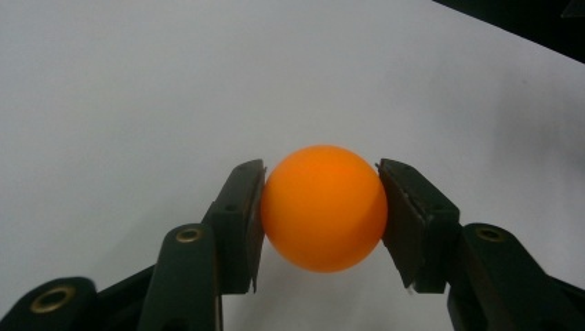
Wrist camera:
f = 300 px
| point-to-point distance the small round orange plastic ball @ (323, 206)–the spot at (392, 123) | 15.7 cm |
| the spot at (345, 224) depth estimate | 6.9 cm |
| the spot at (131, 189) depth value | 14.8 cm |
